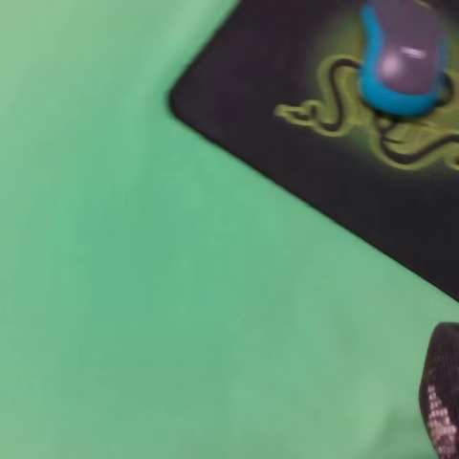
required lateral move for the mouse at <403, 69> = Right
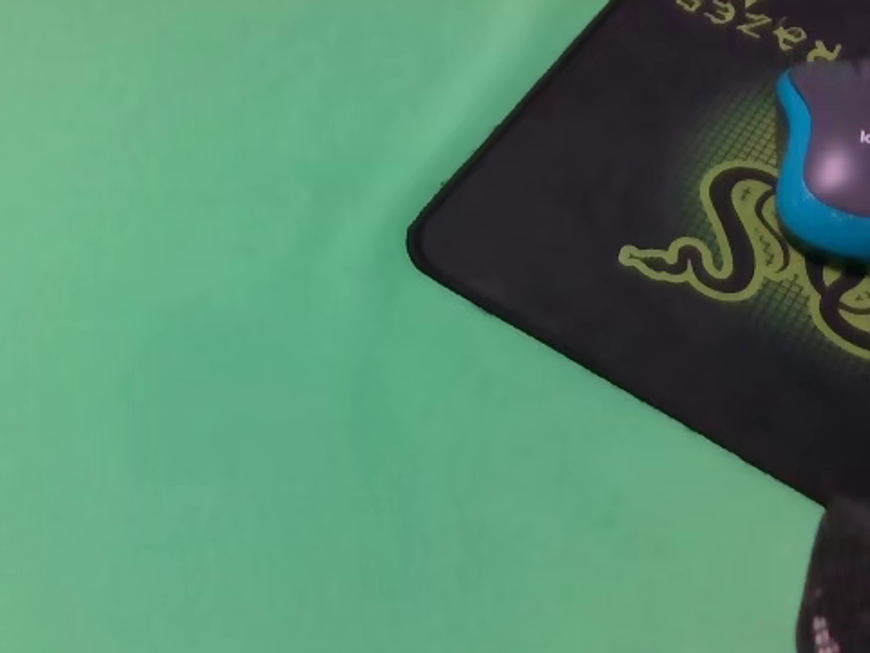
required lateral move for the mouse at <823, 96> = Right
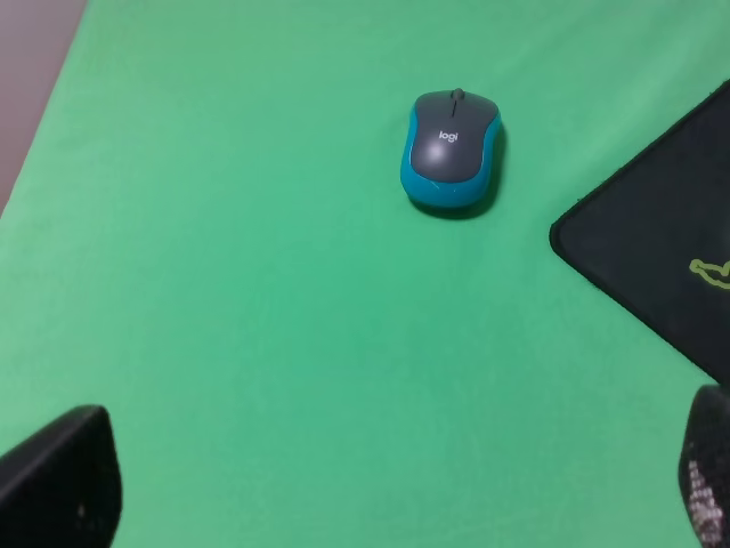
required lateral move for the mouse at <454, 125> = Right
